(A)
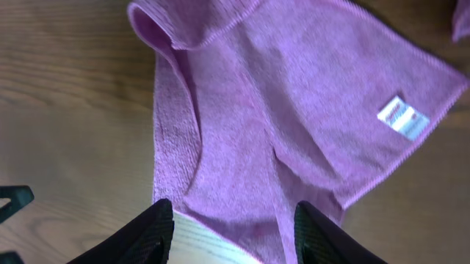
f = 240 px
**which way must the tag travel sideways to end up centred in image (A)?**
Left

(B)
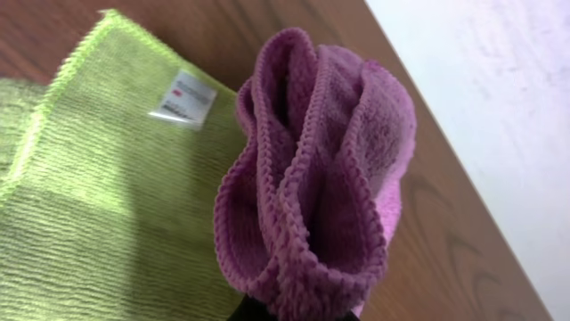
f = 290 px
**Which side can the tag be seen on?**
Left

